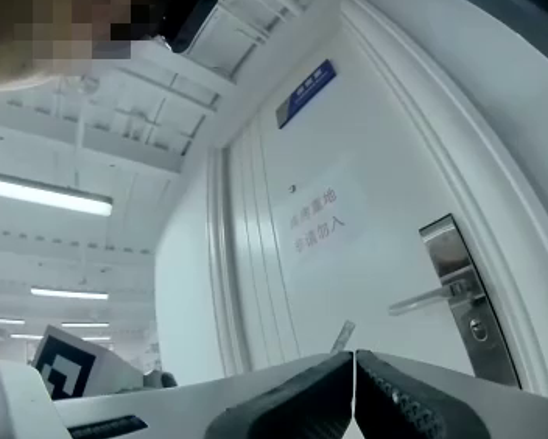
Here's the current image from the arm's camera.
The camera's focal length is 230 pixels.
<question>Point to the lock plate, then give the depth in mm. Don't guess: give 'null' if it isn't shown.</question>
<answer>(458, 293), 297 mm</answer>
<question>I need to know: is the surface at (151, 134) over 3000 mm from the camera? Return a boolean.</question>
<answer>False</answer>
